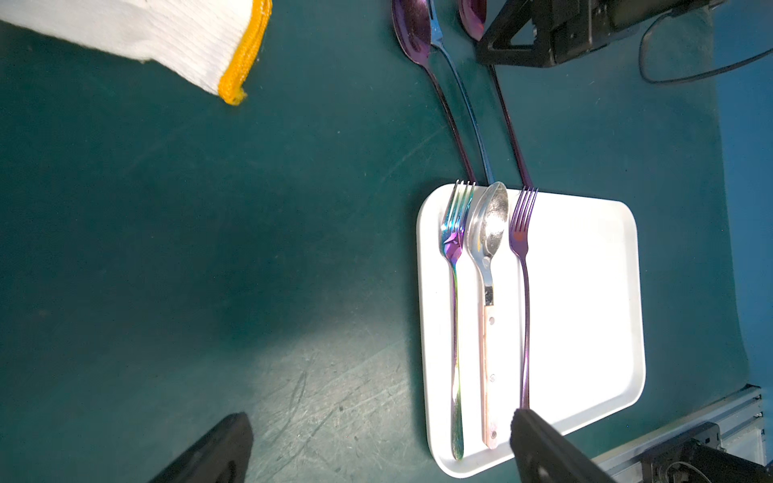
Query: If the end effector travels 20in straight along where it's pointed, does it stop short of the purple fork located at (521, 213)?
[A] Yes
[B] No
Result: [B] No
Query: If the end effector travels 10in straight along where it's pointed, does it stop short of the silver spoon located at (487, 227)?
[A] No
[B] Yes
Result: [A] No
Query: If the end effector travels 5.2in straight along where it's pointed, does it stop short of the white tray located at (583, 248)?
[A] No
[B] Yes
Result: [B] Yes
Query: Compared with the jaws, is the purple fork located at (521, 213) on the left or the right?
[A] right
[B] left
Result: [A] right
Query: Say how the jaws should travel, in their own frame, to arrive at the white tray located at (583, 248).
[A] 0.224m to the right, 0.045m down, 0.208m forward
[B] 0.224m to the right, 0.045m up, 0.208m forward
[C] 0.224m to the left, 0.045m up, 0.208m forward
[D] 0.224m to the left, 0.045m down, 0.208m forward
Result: [A] 0.224m to the right, 0.045m down, 0.208m forward
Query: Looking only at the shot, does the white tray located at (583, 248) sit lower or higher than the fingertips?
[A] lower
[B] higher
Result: [B] higher
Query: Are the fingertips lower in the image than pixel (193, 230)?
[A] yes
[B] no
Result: [A] yes
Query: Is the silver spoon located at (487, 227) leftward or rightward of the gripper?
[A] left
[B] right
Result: [B] right
